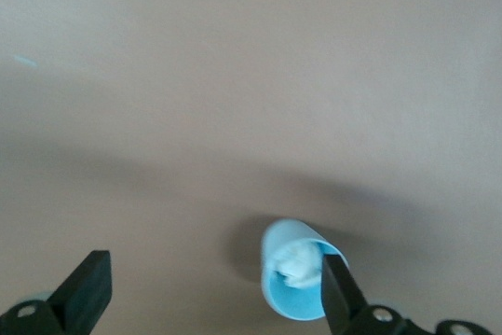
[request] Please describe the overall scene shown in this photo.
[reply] The photo shows a plain, pale surface with soft shadows across it. A light blue cup containing a crumpled whitish material is near the bottom, to the right of centre. Two dark gripper fingers extend into view from the lower corners, and the right one overlaps the cup.
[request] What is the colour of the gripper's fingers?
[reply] Black.
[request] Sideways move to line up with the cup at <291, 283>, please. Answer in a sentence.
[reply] It comes to 2.3 inches to the right.
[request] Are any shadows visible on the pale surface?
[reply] Yes, soft shadows are visible on the surface.
